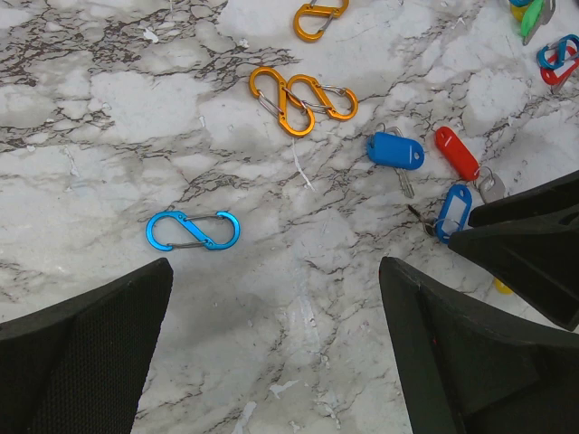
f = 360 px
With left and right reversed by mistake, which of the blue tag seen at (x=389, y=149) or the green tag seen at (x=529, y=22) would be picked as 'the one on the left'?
the green tag
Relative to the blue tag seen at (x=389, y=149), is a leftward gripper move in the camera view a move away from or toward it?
away from
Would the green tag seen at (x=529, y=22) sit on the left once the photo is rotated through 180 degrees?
yes
